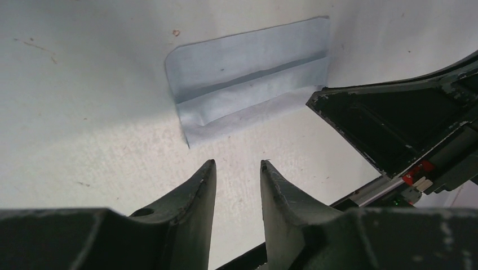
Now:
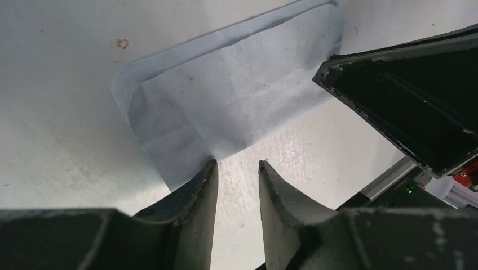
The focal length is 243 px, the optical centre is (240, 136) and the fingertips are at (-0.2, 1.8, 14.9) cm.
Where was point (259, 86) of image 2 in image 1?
[268, 86]
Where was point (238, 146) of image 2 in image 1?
[245, 124]
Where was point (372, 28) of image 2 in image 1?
[357, 48]
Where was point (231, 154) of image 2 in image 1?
[238, 130]
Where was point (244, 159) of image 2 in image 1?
[248, 137]
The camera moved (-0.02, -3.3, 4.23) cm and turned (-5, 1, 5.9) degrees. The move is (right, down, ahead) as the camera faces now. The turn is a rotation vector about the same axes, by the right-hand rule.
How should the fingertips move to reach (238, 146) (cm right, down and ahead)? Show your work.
Same point in image 1: (245, 124)
Lens distortion: small
Corrected for the turn = (245, 124) rotated by (5, -1, -5.9) degrees = (238, 102)
Disparity in y = 102 - 146 = -44 px
Pixels from centre = 102 - 136 = -34 px
Depth = (focal length * move down - pixels from centre * move ahead) / disparity = (243 * (-3.3) - (-34) * 4.23) / (-44) = (-801.9 - (-143.82)) / (-44) = -658.08 / (-44) = 15.0 cm
Right of the camera = (x - centre x) * depth / focal length = (238 - 240) * 15.0 / 243 = -0.1 cm
Down from the camera = (y - centre y) * depth / focal length = (146 - 136) * 15.0 / 243 = 0.6 cm
Offset = (right, down, depth) - fingertips = (-0.1, 0.6, 15.0) - (-0.2, 1.8, 14.9) = (0.1, -1.2, 0.1) cm
If I closed now, would that point be between the fingertips? maybe
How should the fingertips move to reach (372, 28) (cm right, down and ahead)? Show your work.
Same point in image 1: (357, 48)
Lens distortion: small
Corrected for the turn = (357, 48) rotated by (5, -1, -5.9) degrees = (345, 12)
Disparity in x = 345 - 372 = -27 px
Pixels from centre = 345 - 240 = 105 px
Depth = (focal length * move right - pixels from centre * move ahead) / disparity = (243 * (-0.02) - 105 * 4.23) / (-27) = (-4.86 - 444.15) / (-27) = -449.01 / (-27) = 16.6 cm
Right of the camera ≈ 9.2 cm
Down from the camera ≈ -7.5 cm
Offset = (right, down, depth) - fingertips = (9.2, -7.5, 16.6) - (-0.2, 1.8, 14.9) = (9.4, -9.3, 1.7) cm
If I closed now, would that point be between the fingertips? no
